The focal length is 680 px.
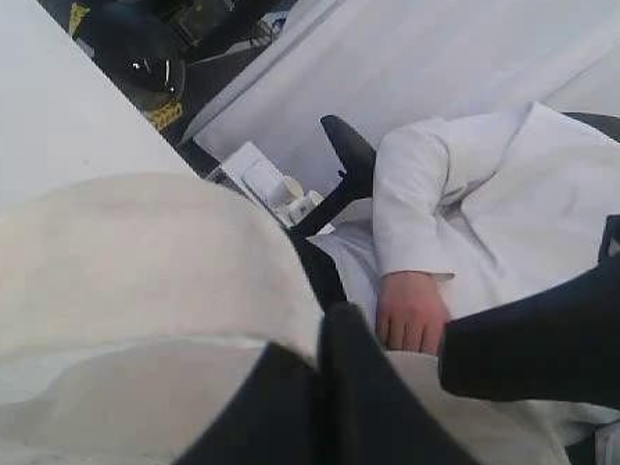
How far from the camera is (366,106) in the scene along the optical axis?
1797 mm

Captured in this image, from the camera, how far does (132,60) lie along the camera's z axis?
56.36 inches

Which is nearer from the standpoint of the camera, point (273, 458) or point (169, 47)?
point (273, 458)

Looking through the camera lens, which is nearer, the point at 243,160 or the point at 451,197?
the point at 451,197

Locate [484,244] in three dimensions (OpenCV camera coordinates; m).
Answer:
(0.233, 0.016, 0.918)

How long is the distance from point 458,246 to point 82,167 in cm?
56.2

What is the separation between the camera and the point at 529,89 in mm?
1698

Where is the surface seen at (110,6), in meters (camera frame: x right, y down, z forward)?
(-0.428, -0.484, 1.433)

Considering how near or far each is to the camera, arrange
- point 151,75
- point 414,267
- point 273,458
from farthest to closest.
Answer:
point 151,75 → point 414,267 → point 273,458

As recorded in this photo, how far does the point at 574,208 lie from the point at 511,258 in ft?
0.354

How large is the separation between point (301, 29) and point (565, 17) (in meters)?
0.657

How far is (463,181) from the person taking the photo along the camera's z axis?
3.133ft

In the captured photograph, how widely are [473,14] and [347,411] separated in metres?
1.752

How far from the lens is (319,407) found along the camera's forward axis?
0.094 metres

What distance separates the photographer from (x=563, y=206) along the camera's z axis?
908mm

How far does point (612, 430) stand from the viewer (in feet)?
2.853

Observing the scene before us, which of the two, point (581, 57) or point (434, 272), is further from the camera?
point (581, 57)

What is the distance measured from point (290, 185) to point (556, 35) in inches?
30.02

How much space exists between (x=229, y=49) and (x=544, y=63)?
3.517ft

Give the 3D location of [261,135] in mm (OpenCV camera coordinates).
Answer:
(-131, -262, 1827)

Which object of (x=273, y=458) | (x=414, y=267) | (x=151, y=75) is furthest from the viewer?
(x=151, y=75)

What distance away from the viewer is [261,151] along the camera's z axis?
1.844m

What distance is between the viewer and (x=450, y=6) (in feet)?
5.542
